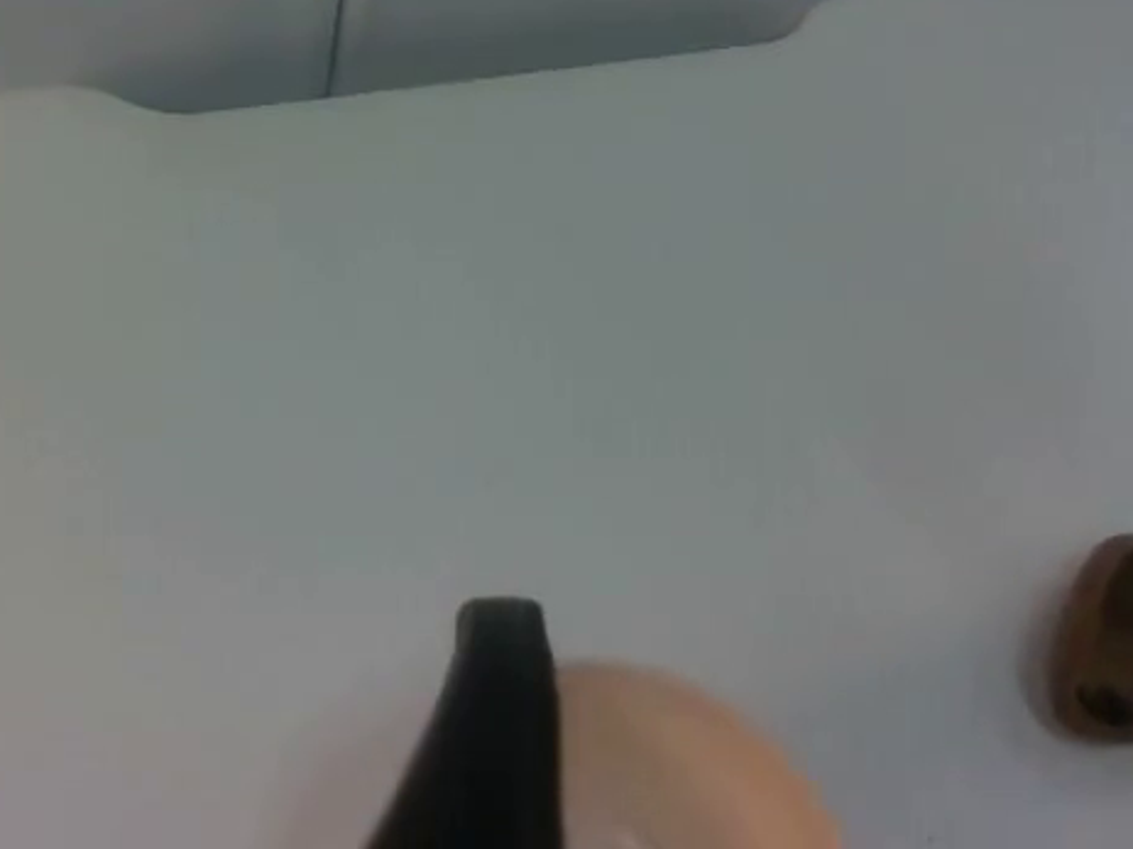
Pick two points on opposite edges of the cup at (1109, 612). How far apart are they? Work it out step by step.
Physical size ≈ 8.2 cm
Opposite edges: (1109, 539), (1109, 742)
Size in the image = 742 − 539 = 203 px
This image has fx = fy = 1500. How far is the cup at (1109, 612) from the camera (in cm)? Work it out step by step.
Depth = focal length × physical size / size in the image = 1500 × 8.2 / 203 = 60.6 cm
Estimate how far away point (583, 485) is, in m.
0.62
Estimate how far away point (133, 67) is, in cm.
71.1
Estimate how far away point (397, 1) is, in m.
0.74
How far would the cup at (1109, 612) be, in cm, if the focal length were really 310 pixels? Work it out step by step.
Depth = focal length × physical size / size in the image = 310 × 8.2 / 203 = 12.5 cm
